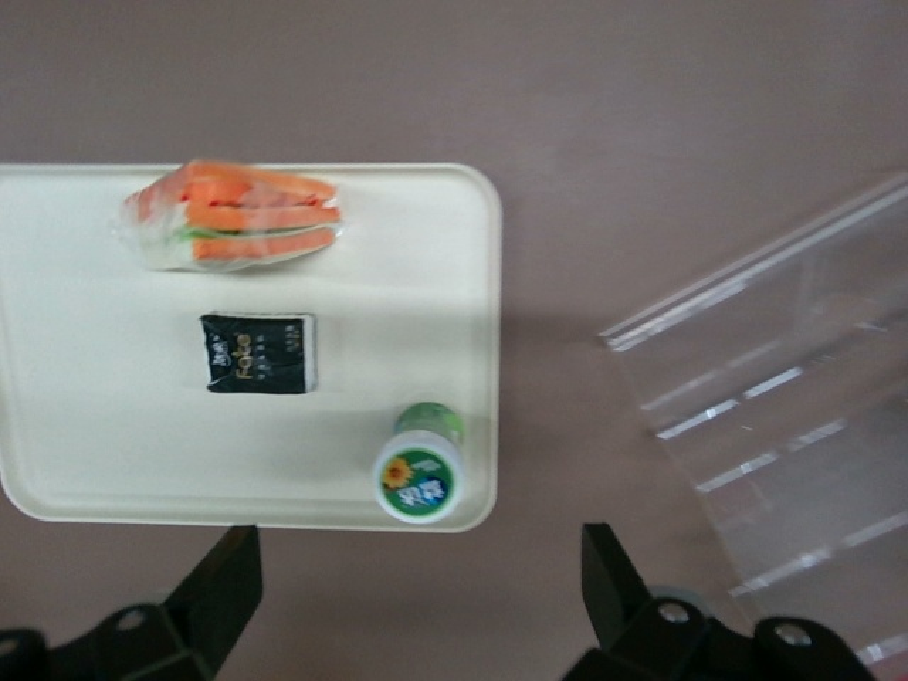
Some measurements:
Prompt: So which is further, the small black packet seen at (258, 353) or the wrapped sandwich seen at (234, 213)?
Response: small black packet

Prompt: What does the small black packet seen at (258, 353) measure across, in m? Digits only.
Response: 0.072

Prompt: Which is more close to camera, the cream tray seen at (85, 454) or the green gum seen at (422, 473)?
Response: green gum

